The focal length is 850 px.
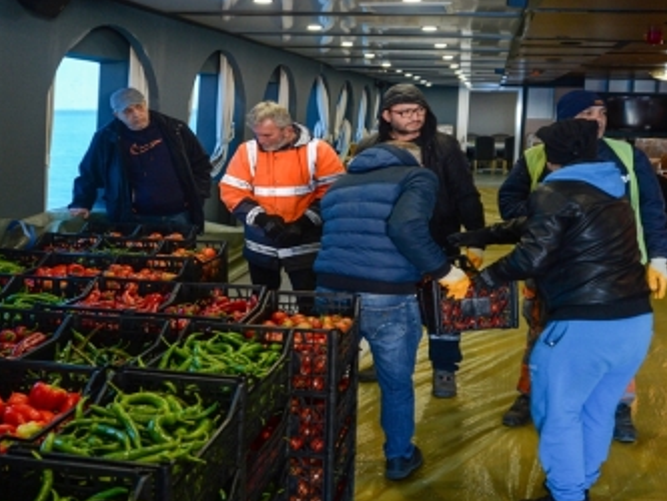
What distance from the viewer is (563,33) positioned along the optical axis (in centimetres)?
726

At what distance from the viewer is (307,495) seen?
293cm

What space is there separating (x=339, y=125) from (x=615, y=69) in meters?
6.23

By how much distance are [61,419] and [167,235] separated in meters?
2.71

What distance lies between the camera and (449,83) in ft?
74.4

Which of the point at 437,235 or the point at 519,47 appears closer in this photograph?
the point at 437,235

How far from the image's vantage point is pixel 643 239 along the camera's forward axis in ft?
12.5

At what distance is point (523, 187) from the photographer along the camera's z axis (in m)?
4.02

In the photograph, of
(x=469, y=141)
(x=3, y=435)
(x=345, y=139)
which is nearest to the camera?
(x=3, y=435)

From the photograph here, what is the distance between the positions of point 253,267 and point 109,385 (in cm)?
225

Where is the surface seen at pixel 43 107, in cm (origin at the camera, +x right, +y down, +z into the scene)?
(-197, -97, 564)

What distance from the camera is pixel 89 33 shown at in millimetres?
6526

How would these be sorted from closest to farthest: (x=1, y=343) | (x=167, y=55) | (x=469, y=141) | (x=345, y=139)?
(x=1, y=343) → (x=167, y=55) → (x=345, y=139) → (x=469, y=141)

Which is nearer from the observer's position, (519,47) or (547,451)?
(547,451)

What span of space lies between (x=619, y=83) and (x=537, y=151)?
48.3 feet

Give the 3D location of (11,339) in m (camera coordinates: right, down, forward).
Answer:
(-1.15, 0.32, 3.00)

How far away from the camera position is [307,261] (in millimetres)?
4541

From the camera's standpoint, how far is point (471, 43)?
9.32 meters

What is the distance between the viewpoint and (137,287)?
3685mm

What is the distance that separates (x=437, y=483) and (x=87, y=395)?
1.84 metres

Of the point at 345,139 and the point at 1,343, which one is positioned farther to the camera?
the point at 345,139

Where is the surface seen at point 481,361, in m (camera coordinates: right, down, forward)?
(0.90, 0.68, 5.32)

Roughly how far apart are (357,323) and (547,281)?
704mm
